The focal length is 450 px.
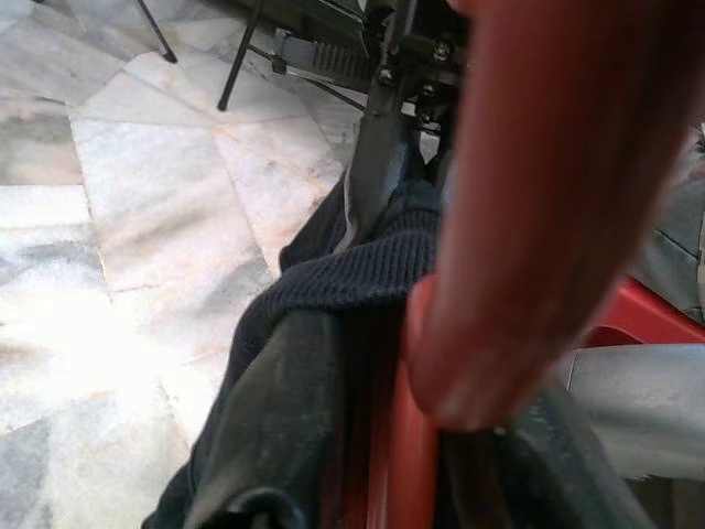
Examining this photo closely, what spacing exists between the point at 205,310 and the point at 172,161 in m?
0.401

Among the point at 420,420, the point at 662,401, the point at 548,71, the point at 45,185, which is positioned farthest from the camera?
the point at 45,185

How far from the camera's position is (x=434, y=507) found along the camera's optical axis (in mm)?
67

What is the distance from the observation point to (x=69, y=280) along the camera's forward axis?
822mm

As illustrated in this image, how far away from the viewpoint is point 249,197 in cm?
103.9

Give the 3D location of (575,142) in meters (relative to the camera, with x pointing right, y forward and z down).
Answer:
(0.024, 0.050, -0.014)

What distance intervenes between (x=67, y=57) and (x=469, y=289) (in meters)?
1.433

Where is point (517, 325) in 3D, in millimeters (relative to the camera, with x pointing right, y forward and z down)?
(21, 61, 8)

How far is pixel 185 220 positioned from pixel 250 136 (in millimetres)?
324

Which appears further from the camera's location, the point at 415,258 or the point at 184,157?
the point at 184,157

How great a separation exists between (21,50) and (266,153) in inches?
26.14

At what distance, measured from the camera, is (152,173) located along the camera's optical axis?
1006 millimetres

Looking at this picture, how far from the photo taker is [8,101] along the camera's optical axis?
3.326ft

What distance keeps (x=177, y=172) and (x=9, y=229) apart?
0.340 m

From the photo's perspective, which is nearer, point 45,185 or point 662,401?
point 662,401

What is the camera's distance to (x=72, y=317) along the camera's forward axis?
2.574ft

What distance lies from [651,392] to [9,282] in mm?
957

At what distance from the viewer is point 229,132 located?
1143mm

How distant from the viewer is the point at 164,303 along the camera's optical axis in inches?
33.19

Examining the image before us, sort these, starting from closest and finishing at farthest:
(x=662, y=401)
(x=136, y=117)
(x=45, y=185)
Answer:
(x=662, y=401) → (x=45, y=185) → (x=136, y=117)

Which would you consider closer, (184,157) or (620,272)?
(620,272)

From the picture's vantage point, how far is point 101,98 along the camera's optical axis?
1.095 meters

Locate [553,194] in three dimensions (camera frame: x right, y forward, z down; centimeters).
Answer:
(2.3, 5.2, -0.8)
